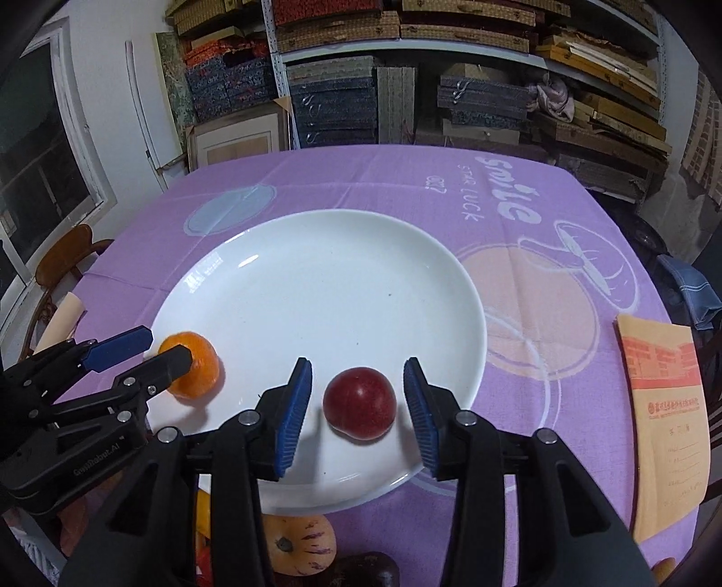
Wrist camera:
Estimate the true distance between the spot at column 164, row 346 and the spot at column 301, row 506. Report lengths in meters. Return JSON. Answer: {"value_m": 0.134}
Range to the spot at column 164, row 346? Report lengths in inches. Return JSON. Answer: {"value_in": 6.0}
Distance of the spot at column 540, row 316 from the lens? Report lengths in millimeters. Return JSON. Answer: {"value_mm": 201}
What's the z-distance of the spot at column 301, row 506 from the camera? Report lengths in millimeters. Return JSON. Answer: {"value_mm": 100}
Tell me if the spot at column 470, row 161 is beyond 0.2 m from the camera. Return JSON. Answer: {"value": true}
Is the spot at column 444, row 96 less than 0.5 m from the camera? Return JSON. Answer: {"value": false}
